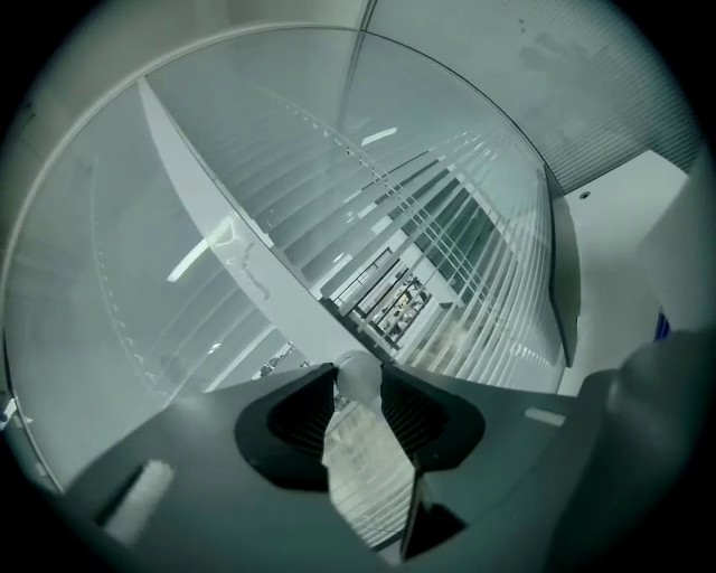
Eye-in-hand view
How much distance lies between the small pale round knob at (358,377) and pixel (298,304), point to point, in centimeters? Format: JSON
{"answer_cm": 6.1}
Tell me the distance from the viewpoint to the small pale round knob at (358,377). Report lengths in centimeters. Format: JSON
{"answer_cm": 9.9}
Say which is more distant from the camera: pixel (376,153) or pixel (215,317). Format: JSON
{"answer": "pixel (376,153)"}
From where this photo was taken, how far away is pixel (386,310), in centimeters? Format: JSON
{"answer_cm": 16.6}
